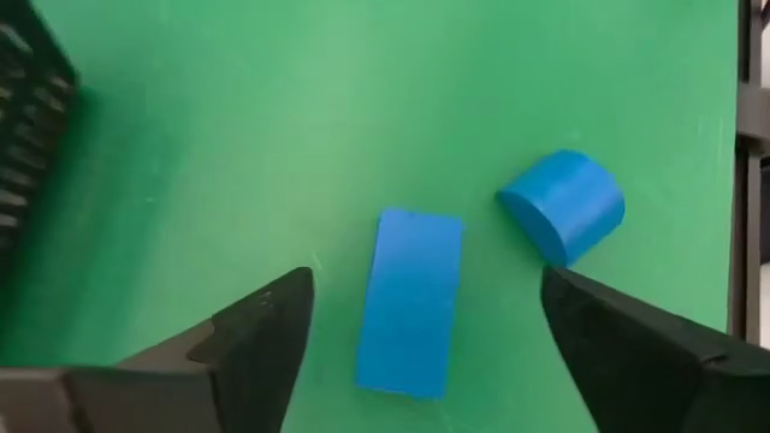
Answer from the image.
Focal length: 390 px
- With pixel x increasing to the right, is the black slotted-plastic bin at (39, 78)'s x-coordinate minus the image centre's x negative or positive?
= negative
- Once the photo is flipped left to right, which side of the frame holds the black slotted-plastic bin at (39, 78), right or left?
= right
